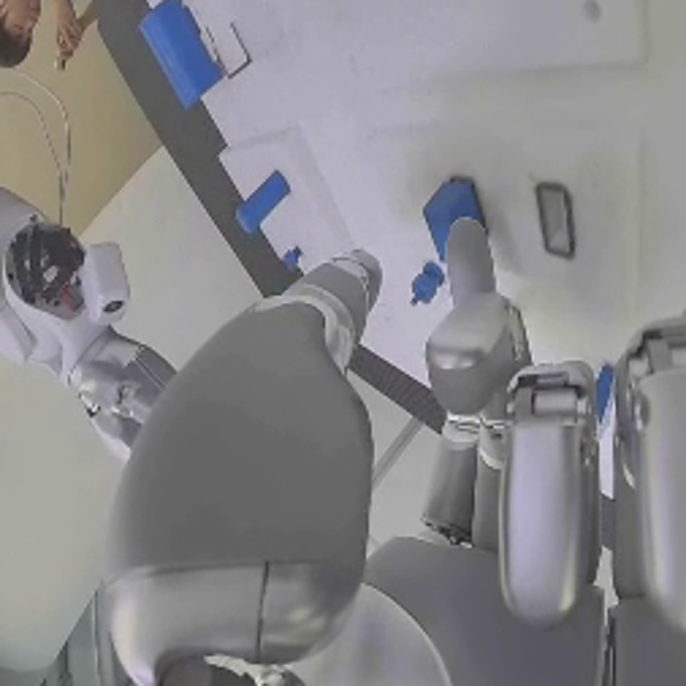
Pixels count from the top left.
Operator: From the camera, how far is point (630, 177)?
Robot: 72 mm
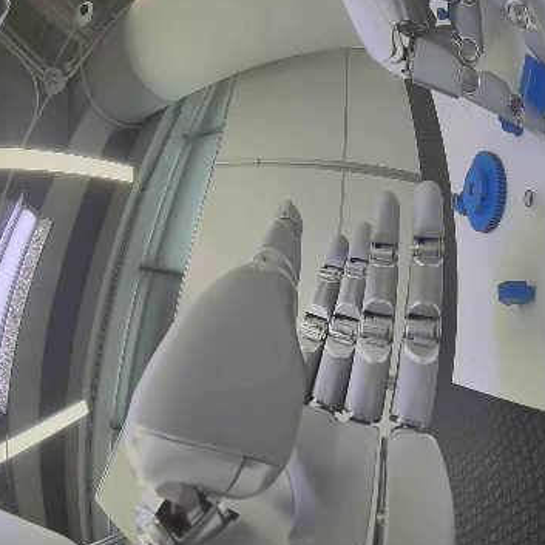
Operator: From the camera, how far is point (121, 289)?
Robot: 1660 mm
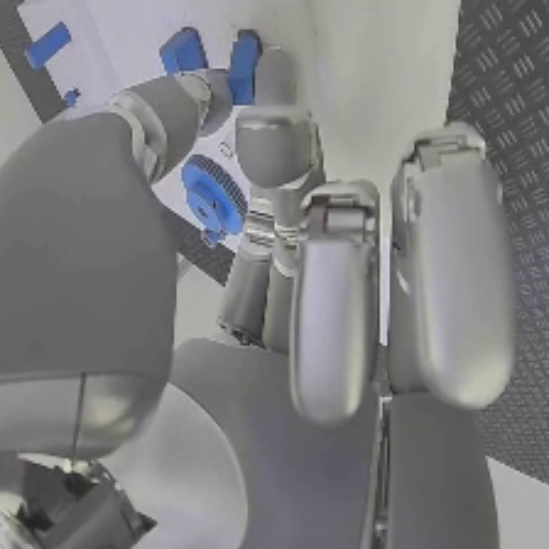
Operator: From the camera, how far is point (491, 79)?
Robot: 91 mm
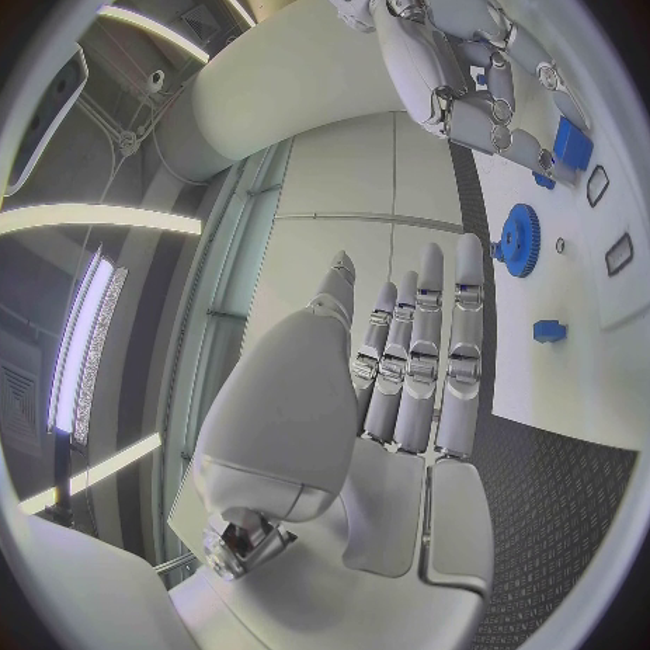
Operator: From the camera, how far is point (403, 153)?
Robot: 1041 mm
